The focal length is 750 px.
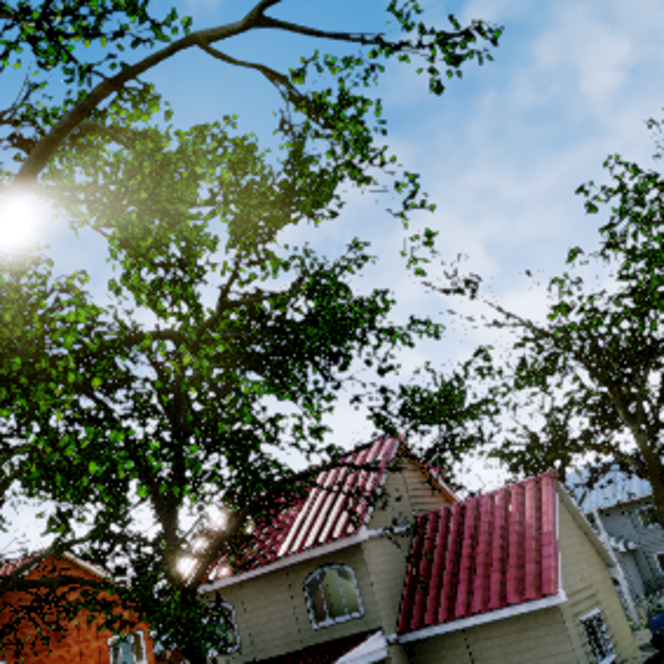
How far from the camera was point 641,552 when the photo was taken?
53556 mm

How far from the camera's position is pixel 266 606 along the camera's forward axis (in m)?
25.6

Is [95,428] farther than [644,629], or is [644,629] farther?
[644,629]

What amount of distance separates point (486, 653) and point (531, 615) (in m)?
1.78

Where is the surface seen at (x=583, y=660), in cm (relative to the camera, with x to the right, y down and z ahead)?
(685, 884, 2139)

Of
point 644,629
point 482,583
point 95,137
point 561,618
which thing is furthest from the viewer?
point 644,629

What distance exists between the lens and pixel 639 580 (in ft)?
172

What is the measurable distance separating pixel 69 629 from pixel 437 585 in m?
17.6

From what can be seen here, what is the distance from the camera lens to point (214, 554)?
17.2 meters

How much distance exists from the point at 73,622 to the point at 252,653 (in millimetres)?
11564

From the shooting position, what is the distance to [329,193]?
13.5m

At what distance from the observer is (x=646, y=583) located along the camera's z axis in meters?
53.2

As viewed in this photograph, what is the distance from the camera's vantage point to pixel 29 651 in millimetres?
31255

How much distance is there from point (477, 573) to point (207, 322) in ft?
41.1

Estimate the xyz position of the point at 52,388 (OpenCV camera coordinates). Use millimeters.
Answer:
(-4668, 886, 12699)

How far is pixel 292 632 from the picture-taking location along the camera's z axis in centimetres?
2487

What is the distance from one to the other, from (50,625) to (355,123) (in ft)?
74.1

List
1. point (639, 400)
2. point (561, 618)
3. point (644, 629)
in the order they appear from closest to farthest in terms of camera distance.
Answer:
point (561, 618)
point (639, 400)
point (644, 629)

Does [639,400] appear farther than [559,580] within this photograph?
Yes

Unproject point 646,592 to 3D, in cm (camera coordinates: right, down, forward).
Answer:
(2114, 1723, 5226)

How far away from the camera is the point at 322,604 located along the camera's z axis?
2659cm

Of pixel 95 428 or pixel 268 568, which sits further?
pixel 268 568

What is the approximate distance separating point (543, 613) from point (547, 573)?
1094 millimetres
